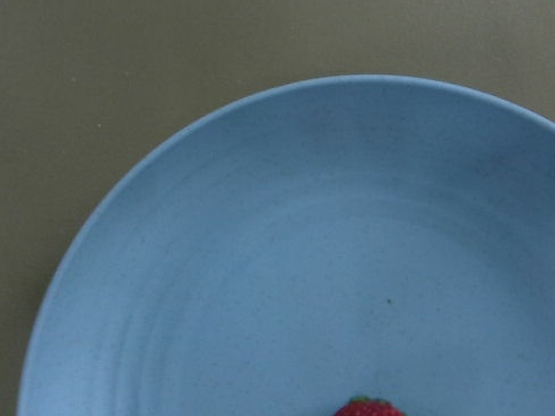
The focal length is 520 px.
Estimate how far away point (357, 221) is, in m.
0.197
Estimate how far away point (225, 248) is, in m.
0.199
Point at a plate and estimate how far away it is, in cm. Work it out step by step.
Position in the image: (407, 241)
Endpoints: (344, 77), (344, 400)
Size in the image = 400 - 77 = 323 px
Physical size ~ 11.5 cm
Depth = focal length * physical size / size in the image = 520 * 11.5 / 323 = 18.5 cm
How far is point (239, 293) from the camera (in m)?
0.198
